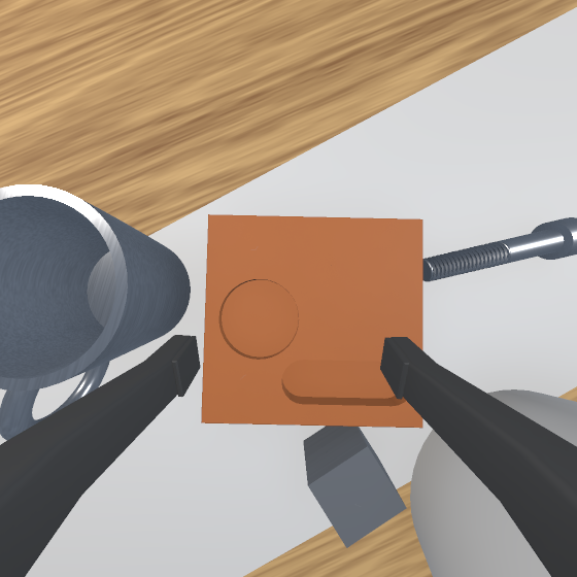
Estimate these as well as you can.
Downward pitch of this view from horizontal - 88 deg
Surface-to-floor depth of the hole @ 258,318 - 0.5 centimetres
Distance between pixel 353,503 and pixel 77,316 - 19.3 centimetres
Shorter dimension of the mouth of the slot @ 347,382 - 2.5 centimetres
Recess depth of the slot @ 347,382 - 1.0 centimetres
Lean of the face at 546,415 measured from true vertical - 7 deg
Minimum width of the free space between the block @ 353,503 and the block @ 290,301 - 0.5 centimetres
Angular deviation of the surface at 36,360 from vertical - 3 deg
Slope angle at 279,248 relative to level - 0 deg
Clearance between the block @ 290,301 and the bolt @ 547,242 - 0.8 centimetres
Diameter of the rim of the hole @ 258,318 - 4.6 centimetres
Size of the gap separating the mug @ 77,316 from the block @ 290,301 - 1.8 centimetres
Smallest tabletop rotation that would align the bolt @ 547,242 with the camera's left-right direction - 13 deg
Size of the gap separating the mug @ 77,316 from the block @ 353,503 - 11.5 centimetres
